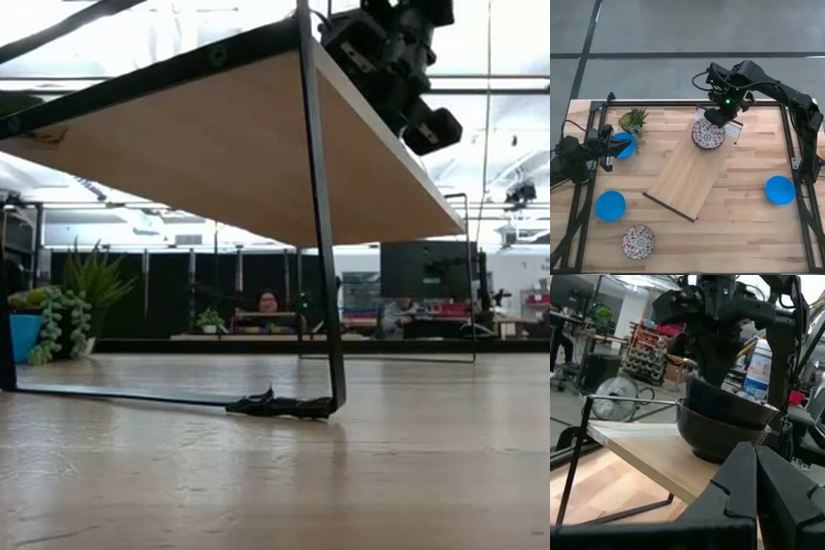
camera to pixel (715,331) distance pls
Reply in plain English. Measured from the camera, pixel (715,331) is 40.9 cm away.
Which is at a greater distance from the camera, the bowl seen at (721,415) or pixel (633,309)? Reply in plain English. Checking the bowl seen at (721,415) against pixel (633,309), the farther from the camera turns out to be pixel (633,309).
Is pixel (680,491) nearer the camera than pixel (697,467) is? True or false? true
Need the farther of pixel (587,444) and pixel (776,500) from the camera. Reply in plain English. In terms of distance to the camera, between pixel (587,444) and pixel (776,500) the larger belongs to pixel (587,444).
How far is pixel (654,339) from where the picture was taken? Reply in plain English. The z-distance from the camera to pixel (654,339) is 255.4 cm.
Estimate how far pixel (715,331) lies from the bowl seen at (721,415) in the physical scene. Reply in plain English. The 3D distance between the bowl seen at (721,415) and pixel (715,331) comes to 12.7 cm.
